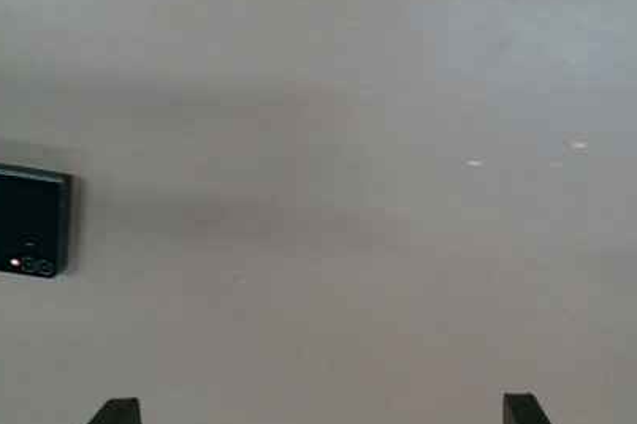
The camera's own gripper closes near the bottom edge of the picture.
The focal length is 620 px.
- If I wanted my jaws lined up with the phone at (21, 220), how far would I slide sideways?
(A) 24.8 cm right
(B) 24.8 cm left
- B
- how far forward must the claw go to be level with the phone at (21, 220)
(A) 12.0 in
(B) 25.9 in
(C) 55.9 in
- A
